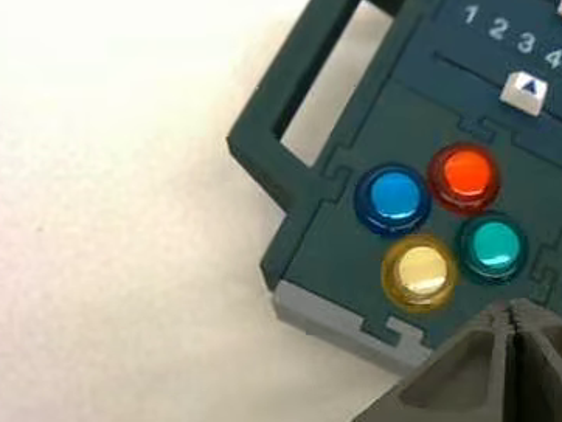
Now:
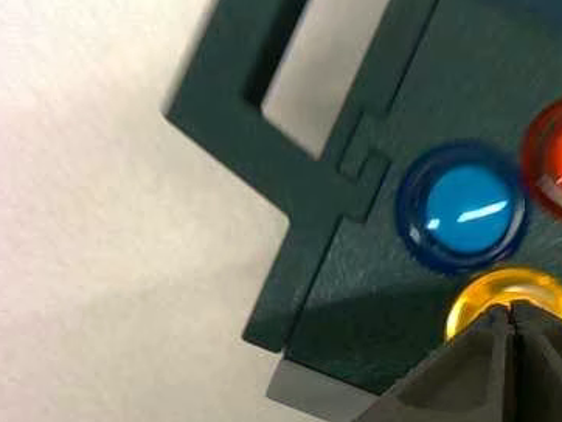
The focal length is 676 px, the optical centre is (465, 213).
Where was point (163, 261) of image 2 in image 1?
[183, 267]
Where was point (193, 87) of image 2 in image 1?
[243, 125]
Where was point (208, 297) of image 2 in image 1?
[212, 293]
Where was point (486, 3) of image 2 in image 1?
[409, 92]
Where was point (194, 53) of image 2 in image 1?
[245, 108]
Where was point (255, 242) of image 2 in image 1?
[248, 257]
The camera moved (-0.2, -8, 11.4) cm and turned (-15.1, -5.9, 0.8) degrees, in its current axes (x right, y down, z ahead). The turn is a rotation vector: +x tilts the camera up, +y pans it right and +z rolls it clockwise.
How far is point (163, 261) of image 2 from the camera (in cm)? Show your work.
Same point in image 1: (183, 267)
Lens distortion: small
Without the rotation = (183, 267) rotated by (15.1, 5.9, -0.8) degrees = (258, 92)
Parallax in y = 92 - 261 = -169 px
Pixels from centre = 92 - 213 = -121 px
Depth = (focal length * move down - pixels from centre * move ahead) / parallax = (676 * (-8) - (-121) * 11.4) / (-169) = (-5408 - (-1379.4)) / (-169) = -4028.6 / (-169) = 23.8 cm
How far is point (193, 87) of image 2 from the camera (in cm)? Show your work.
Same point in image 1: (243, 125)
Lens distortion: small
Without the rotation = (243, 125) rotated by (15.1, 5.9, -0.8) degrees = (303, -59)
Parallax in y = -59 - 87 = -146 px
Pixels from centre = -59 - 213 = -272 px
Depth = (focal length * move down - pixels from centre * move ahead) / parallax = (676 * (-8) - (-272) * 11.4) / (-146) = (-5408 - (-3100.8)) / (-146) = -2307.2 / (-146) = 15.8 cm
